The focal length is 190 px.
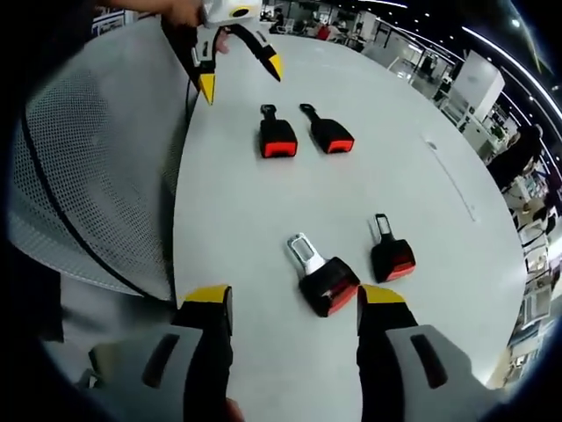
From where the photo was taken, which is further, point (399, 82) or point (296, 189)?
point (399, 82)

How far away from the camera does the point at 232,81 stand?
42.7 cm

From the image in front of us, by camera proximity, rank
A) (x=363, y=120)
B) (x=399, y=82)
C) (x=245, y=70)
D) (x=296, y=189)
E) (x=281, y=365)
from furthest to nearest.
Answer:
(x=399, y=82), (x=245, y=70), (x=363, y=120), (x=296, y=189), (x=281, y=365)

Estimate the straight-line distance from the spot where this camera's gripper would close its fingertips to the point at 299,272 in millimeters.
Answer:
72

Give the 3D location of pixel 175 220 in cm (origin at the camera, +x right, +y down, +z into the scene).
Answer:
(-13.9, 1.4, 20.0)

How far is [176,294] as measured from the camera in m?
0.159

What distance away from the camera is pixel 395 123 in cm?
46.8

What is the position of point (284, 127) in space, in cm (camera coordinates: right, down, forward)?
(-0.4, -13.2, 28.0)

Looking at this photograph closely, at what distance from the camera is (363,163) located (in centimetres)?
31.5

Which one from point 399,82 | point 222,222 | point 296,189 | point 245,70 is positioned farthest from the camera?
point 399,82

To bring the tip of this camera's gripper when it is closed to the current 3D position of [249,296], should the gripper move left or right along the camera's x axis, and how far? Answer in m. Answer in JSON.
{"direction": "left", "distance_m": 0.042}

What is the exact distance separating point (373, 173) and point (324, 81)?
437 mm

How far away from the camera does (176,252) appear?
0.593 ft

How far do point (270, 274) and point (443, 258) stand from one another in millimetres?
303

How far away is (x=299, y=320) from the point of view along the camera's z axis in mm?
168

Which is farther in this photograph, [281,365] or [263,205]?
[263,205]

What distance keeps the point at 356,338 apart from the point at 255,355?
0.367 ft

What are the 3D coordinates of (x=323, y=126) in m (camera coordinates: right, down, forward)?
(0.065, -0.148, 0.306)

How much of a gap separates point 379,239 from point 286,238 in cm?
13.2

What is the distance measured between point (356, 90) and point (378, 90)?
168mm

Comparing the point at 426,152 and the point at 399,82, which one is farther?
the point at 399,82

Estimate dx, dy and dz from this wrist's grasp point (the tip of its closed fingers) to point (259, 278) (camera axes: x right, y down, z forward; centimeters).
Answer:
(-3.3, 1.1, 6.0)

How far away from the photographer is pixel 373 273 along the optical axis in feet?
0.681

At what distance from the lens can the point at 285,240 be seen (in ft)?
0.702

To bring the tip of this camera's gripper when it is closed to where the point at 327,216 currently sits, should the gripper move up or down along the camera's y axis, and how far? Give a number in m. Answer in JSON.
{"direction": "up", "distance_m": 0.052}

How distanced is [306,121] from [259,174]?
0.180 meters

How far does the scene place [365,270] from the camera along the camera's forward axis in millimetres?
209
